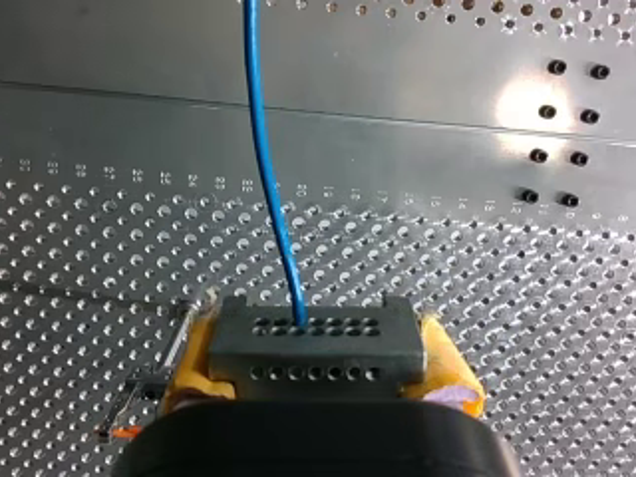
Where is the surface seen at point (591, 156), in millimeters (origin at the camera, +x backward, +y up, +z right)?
(-438, 59, 197)

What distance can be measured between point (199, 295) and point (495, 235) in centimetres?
23.0

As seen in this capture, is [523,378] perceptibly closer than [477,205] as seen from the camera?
No

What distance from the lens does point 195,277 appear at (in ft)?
1.50

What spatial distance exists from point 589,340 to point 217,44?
0.36 meters

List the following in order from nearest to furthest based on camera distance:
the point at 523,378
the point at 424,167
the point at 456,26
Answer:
the point at 456,26 < the point at 424,167 < the point at 523,378

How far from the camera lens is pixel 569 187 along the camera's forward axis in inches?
17.50

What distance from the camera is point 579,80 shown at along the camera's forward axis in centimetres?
42.3

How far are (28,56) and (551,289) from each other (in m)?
0.41

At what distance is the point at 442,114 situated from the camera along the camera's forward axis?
42.7 centimetres

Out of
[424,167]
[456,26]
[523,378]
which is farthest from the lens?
[523,378]

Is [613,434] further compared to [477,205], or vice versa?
[613,434]

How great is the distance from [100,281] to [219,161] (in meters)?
0.13

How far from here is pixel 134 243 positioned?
1.468ft

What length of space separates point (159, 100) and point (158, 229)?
3.68 inches

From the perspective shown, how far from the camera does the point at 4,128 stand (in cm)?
42.2

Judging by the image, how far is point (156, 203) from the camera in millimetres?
439

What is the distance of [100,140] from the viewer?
426mm

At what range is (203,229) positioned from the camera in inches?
17.66

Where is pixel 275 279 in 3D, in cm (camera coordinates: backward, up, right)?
(-45.8, -3.1, -3.3)

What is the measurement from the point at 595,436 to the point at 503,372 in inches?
4.06

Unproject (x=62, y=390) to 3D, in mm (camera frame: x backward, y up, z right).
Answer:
(-480, -123, -207)
